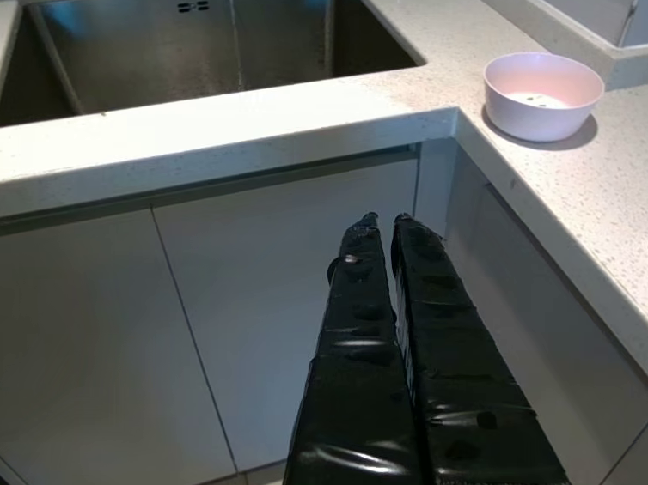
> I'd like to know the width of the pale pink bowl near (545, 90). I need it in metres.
Probably around 0.116 metres.
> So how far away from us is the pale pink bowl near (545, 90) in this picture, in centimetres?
Roughly 59.6 centimetres from the viewpoint.
